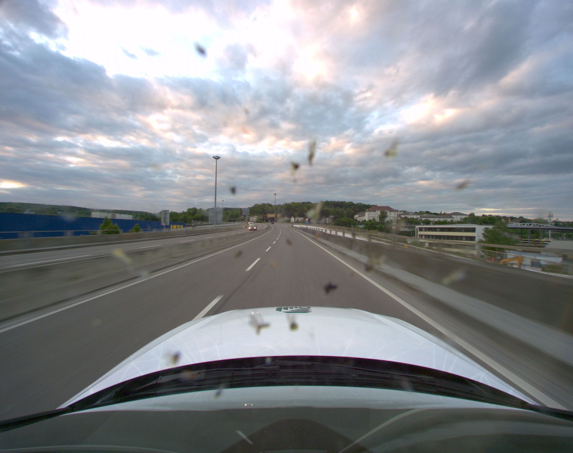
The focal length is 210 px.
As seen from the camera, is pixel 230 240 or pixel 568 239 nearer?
pixel 230 240

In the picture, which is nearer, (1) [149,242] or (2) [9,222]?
(1) [149,242]

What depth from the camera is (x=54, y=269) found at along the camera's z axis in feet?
16.7

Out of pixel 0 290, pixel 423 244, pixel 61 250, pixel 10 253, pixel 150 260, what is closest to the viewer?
pixel 0 290

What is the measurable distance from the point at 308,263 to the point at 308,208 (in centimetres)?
3184

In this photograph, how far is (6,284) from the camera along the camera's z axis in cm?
420

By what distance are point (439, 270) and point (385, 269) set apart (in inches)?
64.8

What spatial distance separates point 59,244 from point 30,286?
13177 mm

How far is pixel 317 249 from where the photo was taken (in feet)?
45.4

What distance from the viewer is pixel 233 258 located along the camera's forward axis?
34.6ft

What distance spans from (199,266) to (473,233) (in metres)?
97.1

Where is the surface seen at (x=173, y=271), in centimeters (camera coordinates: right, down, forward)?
(-406, 160, 747)

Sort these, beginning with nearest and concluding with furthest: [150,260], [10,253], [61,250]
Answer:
[150,260] < [10,253] < [61,250]

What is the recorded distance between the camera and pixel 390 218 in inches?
1236

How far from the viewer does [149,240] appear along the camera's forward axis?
21863 millimetres

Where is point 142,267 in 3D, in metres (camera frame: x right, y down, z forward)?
(-5.27, 1.49, 7.65)

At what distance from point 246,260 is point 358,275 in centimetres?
516

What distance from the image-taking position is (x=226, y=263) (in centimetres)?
916

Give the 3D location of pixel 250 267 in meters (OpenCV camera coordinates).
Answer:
(-1.53, 1.57, 8.15)

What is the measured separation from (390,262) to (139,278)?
8.06 metres

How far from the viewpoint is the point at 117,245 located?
16.3m

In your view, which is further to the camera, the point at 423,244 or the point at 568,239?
the point at 568,239

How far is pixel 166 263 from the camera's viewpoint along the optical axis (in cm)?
867
